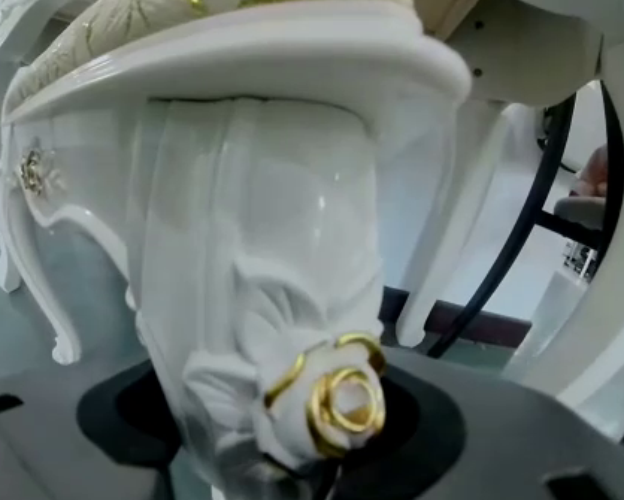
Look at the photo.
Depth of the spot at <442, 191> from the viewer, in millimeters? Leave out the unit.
461

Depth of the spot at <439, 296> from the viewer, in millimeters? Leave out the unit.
561

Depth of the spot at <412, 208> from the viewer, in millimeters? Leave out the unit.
507

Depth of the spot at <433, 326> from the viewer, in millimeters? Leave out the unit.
586

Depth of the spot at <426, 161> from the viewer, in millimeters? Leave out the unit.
462

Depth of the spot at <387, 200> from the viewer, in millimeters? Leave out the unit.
502

